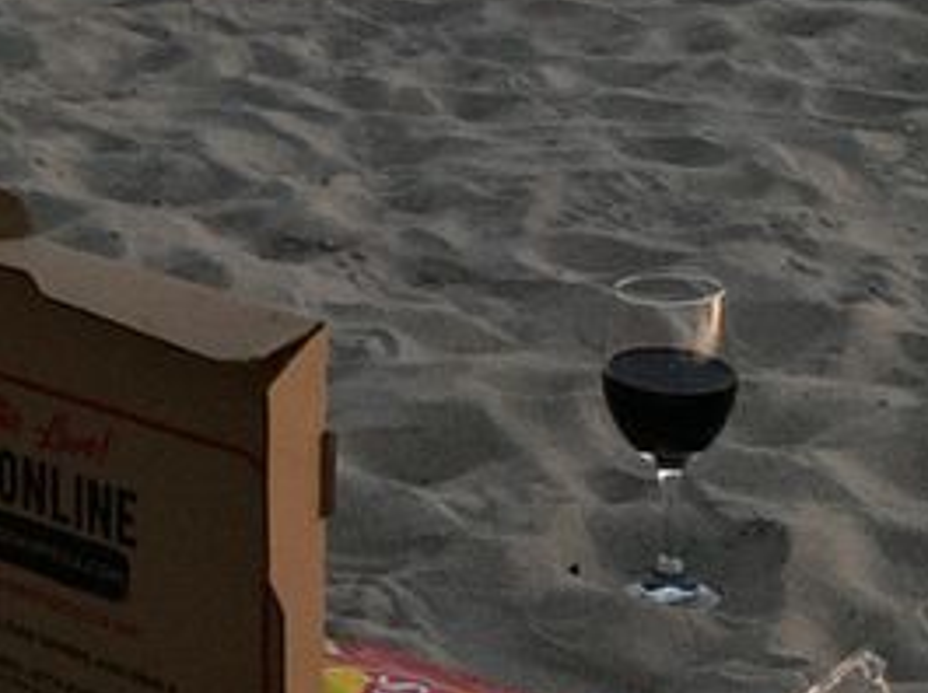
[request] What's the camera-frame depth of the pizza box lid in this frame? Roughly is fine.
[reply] 1.2 m
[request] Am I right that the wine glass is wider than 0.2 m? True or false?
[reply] False
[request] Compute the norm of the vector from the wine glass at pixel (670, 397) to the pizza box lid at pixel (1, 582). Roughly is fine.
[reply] 0.7 m
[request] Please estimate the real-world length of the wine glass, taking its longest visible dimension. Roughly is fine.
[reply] 0.2 m
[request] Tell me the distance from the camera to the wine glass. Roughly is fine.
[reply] 1.8 m
